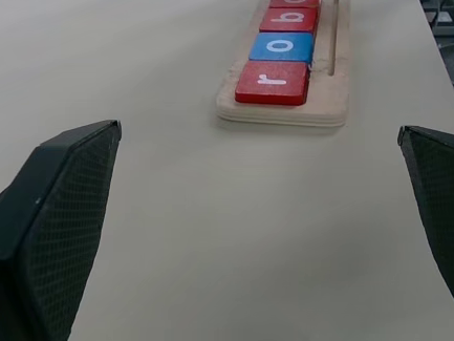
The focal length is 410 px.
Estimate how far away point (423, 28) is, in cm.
24.0
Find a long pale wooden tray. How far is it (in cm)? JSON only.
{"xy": [325, 108], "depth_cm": 18.1}
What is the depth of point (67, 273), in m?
0.069
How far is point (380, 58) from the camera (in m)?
0.221
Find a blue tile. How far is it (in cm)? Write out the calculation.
Position in the image: (287, 46)
Opposite edges: (254, 45), (313, 48)
Apparent size = sqrt((313 - 254)**2 + (48 - 45)**2) = 59 px
True size ~ 3.1 cm
Depth = focal length * true size / apparent size = 410 * 3.1 / 59 = 21.5 cm
